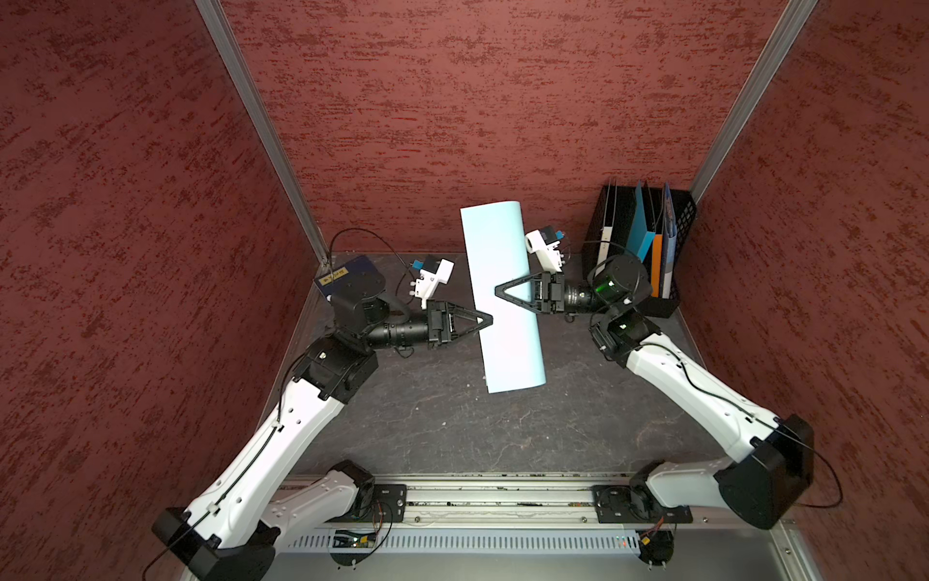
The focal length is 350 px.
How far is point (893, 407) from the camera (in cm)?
56.5
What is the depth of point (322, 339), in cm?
49.2
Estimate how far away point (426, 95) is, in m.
0.848
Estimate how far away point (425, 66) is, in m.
0.797
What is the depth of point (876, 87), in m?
0.592
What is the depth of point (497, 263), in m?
0.565
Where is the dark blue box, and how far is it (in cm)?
(357, 280), 46.8 cm
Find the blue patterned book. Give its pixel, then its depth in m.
(668, 227), 0.924 m
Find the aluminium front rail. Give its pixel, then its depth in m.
(442, 516), 0.743 m
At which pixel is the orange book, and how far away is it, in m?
(658, 239), 0.885 m
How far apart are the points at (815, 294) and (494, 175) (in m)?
0.776
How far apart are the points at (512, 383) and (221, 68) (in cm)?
91.0
